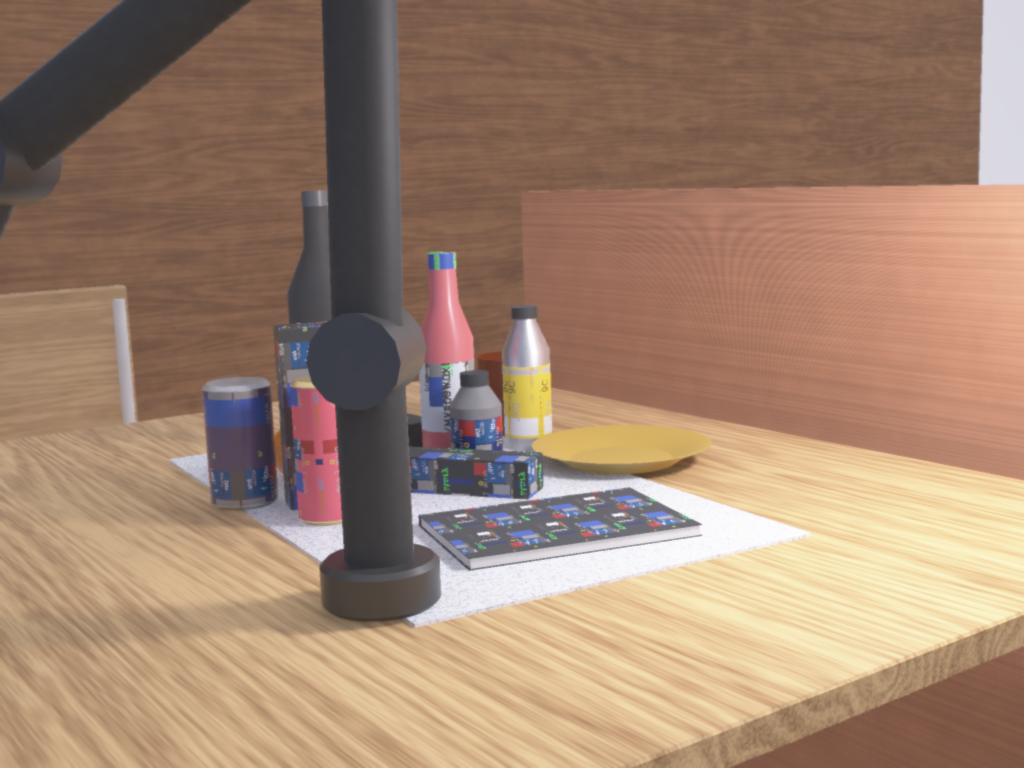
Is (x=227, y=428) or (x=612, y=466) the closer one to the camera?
(x=227, y=428)

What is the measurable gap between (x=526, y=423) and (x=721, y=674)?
0.657 m

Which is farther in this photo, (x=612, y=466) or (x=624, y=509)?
(x=612, y=466)

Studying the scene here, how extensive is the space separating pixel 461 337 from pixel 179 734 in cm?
67.7

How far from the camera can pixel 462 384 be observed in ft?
4.242

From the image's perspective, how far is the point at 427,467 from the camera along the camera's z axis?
125.1cm

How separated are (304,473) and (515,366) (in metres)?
0.348

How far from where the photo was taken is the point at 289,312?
143.5 cm

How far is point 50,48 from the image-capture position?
3.441 metres

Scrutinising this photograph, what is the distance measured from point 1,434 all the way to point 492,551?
2.007m

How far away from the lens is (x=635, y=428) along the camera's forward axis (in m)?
1.446

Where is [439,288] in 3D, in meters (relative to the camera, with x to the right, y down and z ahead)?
(-0.078, -0.102, 1.345)

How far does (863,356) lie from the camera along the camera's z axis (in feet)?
4.971

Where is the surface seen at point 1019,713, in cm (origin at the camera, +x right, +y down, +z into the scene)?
(56.5, 36.7, 140.0)

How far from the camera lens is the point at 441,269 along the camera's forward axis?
134.1cm

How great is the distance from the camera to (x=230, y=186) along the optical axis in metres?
3.782

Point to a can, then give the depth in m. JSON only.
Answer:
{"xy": [240, 443], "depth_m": 1.205}
